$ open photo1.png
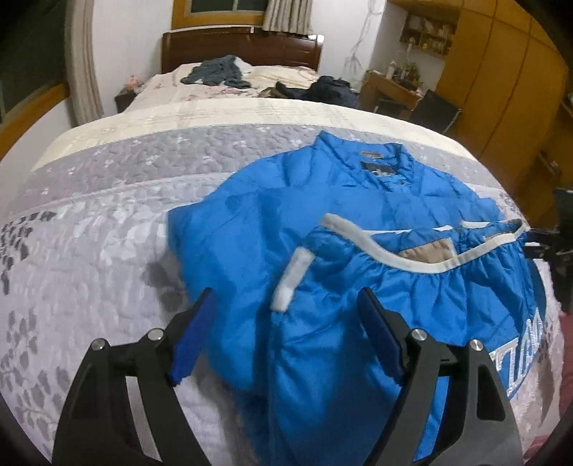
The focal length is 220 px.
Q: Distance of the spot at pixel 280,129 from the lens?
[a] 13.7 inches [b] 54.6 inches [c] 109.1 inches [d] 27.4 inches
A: a
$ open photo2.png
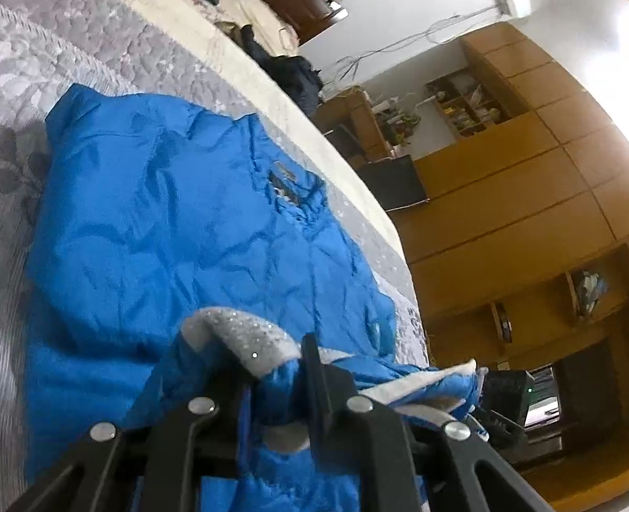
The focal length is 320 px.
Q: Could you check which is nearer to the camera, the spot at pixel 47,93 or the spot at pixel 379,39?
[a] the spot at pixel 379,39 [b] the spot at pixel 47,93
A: b
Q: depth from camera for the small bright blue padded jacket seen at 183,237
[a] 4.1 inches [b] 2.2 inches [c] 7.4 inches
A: c
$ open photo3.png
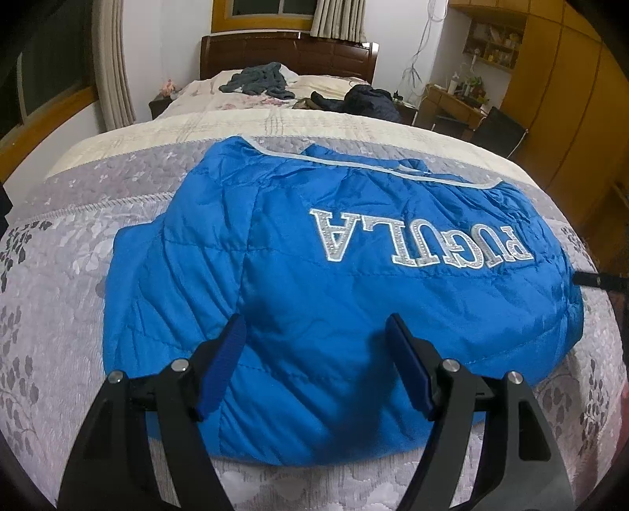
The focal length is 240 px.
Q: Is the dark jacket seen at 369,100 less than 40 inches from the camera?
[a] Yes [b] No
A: a
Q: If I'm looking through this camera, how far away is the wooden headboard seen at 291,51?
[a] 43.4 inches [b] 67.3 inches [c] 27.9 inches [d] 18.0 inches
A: b
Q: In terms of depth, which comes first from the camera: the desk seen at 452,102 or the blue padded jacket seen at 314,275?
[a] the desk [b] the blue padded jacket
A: b
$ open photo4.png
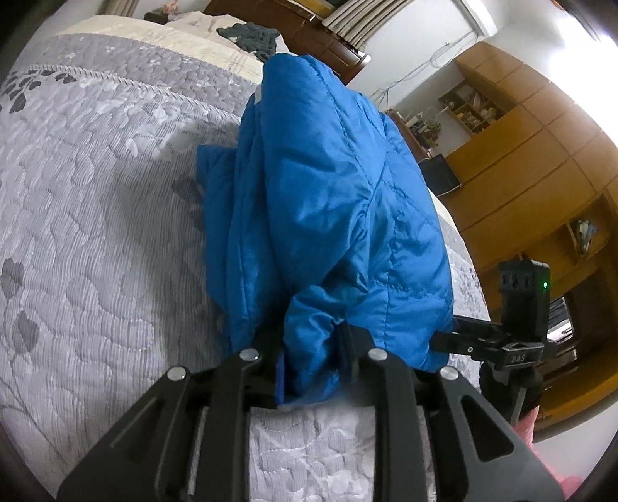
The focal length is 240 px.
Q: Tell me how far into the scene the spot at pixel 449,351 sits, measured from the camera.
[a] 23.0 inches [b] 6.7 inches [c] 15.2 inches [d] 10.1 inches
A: b
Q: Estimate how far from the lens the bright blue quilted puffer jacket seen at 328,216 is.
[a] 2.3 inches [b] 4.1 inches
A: b
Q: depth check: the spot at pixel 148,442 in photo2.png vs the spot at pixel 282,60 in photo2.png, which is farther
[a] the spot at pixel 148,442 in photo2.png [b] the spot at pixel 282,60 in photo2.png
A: b
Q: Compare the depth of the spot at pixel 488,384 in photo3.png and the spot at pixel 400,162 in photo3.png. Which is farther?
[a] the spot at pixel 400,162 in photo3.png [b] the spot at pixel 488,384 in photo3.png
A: a
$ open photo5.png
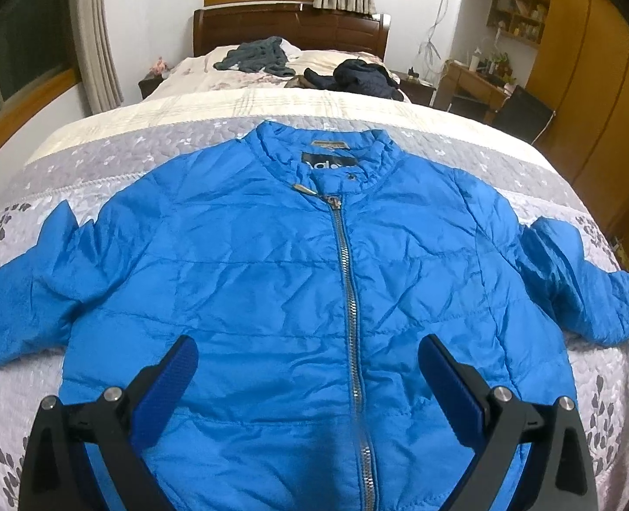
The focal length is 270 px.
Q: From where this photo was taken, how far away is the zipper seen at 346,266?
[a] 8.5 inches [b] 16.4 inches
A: a
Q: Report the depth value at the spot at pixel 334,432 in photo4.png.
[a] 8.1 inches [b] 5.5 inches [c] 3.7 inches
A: b
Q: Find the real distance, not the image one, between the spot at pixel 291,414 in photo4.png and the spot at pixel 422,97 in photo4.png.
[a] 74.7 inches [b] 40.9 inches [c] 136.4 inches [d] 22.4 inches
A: c
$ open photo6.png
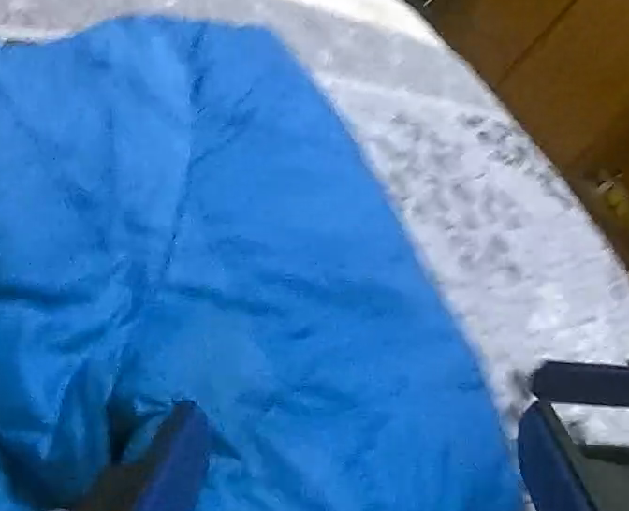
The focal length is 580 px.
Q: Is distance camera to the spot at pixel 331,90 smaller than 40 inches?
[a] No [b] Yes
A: b
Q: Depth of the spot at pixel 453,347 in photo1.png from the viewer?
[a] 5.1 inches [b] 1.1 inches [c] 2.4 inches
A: c
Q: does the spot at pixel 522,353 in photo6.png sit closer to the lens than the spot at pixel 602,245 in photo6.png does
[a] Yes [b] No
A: a
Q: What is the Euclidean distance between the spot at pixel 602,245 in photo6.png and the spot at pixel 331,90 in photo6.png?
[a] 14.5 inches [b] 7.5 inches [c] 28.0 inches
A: a
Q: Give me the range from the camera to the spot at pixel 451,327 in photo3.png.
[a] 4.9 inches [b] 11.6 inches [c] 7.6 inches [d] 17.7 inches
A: a
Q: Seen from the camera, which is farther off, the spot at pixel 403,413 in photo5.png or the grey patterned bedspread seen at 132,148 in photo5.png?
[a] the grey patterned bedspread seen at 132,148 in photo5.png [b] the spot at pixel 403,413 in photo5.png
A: a
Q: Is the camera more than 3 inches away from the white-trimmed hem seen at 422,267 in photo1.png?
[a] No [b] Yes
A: b
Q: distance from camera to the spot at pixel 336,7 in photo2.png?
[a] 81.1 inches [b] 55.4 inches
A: a
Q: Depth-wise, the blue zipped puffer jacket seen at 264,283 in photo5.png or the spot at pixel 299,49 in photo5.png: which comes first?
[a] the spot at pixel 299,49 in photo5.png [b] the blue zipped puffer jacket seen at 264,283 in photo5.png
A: b
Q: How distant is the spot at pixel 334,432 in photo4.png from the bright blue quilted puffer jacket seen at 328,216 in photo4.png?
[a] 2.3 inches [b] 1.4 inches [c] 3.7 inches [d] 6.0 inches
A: d
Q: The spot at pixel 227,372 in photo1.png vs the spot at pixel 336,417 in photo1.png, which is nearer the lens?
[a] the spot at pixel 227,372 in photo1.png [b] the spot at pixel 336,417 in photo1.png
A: b
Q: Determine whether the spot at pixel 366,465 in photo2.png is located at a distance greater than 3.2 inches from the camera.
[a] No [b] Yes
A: a
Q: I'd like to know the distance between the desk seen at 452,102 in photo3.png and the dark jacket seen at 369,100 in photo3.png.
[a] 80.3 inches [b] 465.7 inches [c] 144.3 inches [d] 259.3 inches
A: a
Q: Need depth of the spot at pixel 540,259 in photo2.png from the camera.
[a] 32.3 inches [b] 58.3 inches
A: b
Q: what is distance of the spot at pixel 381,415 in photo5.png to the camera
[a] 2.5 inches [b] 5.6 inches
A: b
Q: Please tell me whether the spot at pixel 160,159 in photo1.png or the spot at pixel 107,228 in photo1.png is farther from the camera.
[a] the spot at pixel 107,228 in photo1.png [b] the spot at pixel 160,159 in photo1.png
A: b
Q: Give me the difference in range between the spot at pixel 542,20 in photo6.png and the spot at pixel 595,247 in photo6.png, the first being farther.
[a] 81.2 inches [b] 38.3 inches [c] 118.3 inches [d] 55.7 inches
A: b
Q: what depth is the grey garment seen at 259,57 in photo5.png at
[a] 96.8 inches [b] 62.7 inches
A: b
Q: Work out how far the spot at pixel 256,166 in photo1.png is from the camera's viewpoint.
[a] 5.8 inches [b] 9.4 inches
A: b
